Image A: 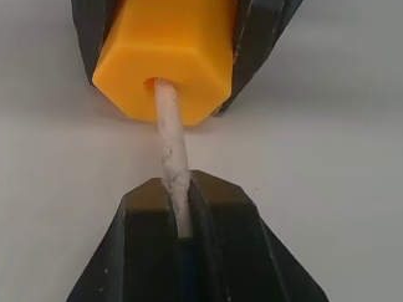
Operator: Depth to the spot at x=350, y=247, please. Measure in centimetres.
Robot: 11.4 cm
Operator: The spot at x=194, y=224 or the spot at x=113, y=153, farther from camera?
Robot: the spot at x=113, y=153
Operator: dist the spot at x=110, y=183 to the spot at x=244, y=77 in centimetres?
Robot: 3.9 cm
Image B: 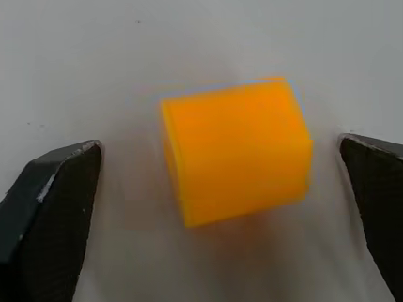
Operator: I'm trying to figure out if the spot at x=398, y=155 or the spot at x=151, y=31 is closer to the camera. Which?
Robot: the spot at x=398, y=155
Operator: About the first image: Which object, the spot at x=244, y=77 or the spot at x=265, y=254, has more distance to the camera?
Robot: the spot at x=244, y=77
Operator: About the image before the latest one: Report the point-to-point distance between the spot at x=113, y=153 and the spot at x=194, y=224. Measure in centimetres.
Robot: 4.2 cm
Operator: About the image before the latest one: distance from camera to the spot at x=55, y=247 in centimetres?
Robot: 10.4 cm
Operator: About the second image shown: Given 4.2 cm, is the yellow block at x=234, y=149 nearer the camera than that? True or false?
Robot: false
